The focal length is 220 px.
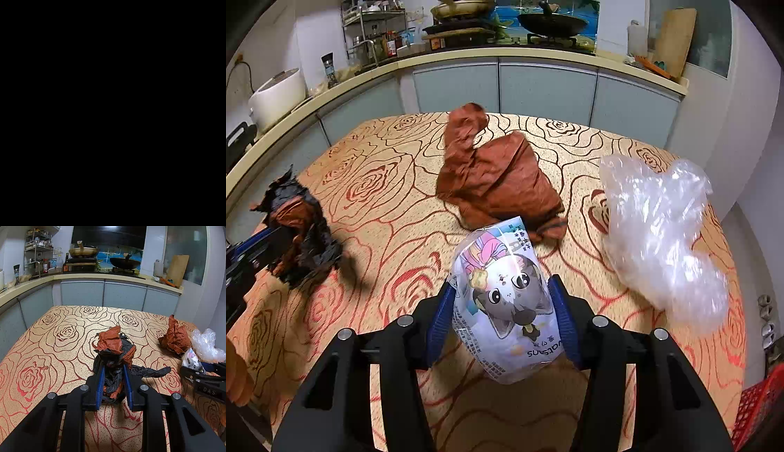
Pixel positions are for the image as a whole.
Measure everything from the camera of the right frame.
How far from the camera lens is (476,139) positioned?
259mm

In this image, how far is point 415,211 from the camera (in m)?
0.176

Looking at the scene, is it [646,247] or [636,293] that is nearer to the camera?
[646,247]

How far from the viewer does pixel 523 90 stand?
26.81 inches

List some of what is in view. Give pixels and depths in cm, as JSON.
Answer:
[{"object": "crumpled brown paper", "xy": [502, 181], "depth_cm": 11.9}]

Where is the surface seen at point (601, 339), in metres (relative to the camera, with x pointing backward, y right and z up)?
(-0.065, 0.036, -0.041)

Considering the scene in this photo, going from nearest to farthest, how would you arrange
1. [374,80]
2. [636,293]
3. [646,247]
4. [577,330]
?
[577,330] < [646,247] < [636,293] < [374,80]

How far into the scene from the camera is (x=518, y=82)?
66.0 centimetres

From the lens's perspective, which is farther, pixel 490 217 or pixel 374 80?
pixel 374 80

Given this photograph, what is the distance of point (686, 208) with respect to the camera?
88mm

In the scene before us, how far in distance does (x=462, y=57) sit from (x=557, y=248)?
2.675 feet

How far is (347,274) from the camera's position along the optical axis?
135 millimetres

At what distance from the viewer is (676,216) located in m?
0.090

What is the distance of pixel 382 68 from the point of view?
21.32 inches

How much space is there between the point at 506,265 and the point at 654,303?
0.092 meters

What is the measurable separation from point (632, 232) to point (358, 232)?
21.2cm

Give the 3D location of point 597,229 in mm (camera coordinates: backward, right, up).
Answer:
(-159, 75, -1)

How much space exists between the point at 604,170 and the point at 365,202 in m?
0.219
